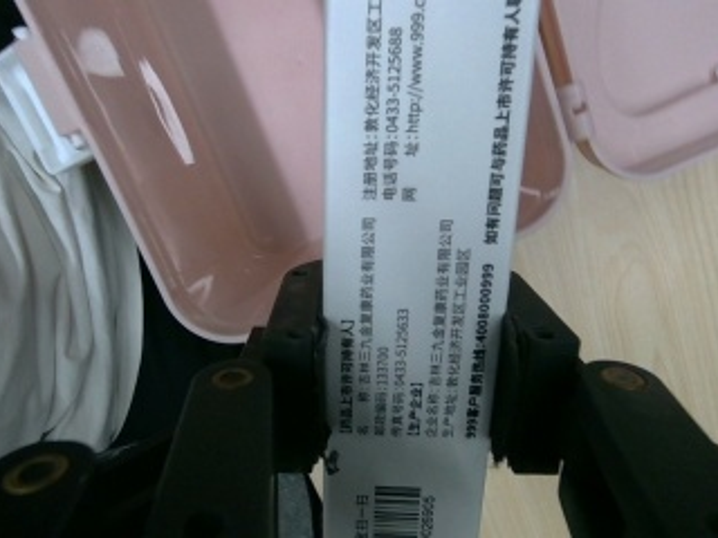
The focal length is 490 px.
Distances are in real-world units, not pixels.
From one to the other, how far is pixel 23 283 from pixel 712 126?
0.381 metres

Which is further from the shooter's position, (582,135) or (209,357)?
(209,357)

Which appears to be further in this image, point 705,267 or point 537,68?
point 705,267

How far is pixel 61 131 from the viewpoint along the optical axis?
16.6 cm

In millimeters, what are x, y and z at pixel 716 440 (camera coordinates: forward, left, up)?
(353, -258, -124)

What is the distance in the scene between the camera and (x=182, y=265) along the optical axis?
19.6cm

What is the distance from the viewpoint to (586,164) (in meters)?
0.302

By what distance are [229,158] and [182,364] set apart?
192 millimetres

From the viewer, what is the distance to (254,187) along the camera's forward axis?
0.975 feet

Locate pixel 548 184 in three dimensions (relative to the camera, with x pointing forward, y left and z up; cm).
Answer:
(18.5, -7.1, 3.2)

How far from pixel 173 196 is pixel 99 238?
181 mm

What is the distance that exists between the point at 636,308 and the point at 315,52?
0.863 feet

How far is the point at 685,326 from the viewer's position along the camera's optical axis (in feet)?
1.084

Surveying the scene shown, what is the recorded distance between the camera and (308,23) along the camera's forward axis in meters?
0.276

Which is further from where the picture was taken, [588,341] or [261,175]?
[588,341]

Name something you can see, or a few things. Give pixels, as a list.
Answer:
- carton (420,202)

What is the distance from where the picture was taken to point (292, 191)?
29.8 centimetres

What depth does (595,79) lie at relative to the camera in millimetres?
190
